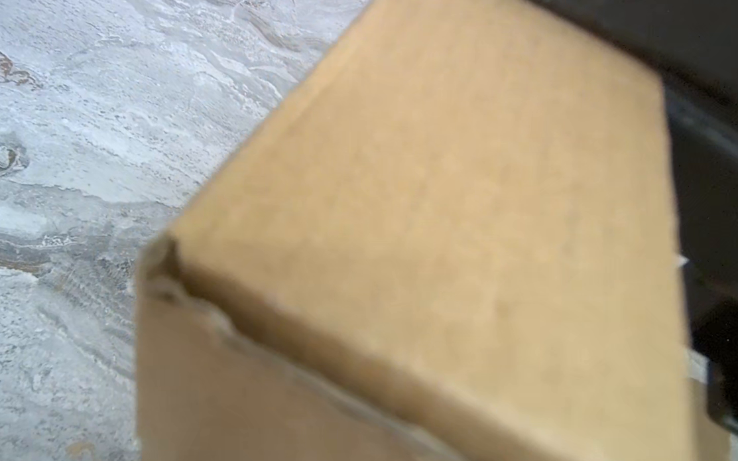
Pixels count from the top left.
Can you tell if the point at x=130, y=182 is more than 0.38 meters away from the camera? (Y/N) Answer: N
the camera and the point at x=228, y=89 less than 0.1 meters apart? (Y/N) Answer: N
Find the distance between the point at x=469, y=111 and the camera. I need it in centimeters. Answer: 6.4 centimeters
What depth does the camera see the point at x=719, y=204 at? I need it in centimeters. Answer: 8.4 centimeters
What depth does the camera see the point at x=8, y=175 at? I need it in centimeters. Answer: 19.5 centimeters
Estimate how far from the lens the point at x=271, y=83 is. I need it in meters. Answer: 0.317 meters
